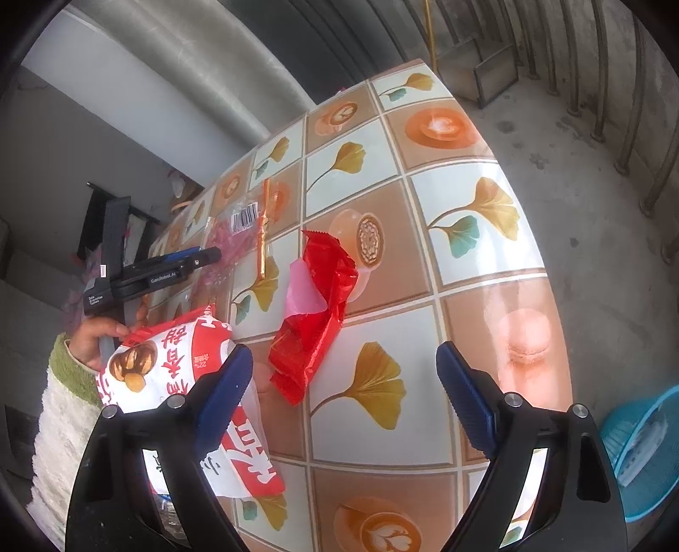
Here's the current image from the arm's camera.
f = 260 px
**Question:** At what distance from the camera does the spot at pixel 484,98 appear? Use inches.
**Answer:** 26.6 inches.

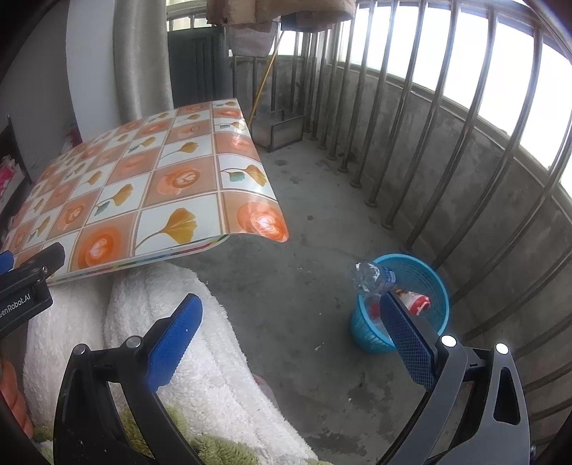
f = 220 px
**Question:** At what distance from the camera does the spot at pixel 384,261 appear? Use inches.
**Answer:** 20.0 inches.

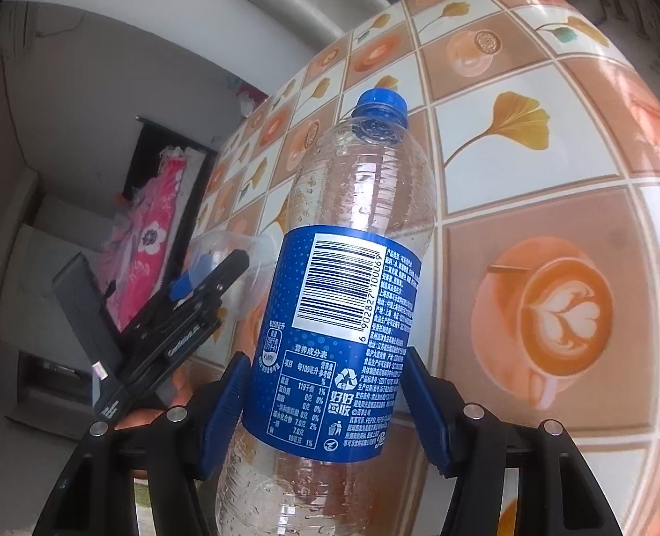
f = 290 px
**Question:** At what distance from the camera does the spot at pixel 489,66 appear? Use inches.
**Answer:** 5.4 inches.

